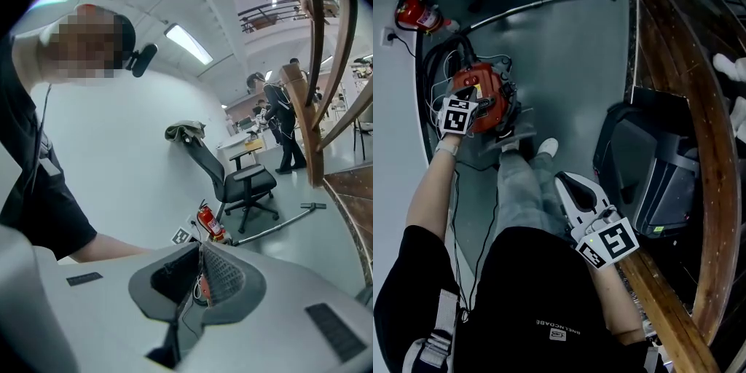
Of the spot at (141, 112) and the spot at (167, 109), the lower depth value goes to the spot at (141, 112).
The camera is separated from the spot at (114, 170) by 0.673 meters.
Between the spot at (167, 109) and the spot at (141, 112), the distance is 0.417 meters.
For the spot at (103, 214) versus the spot at (255, 244), the deeper object is the spot at (255, 244).
The distance between the lens and the spot at (284, 108) is 0.868 meters.
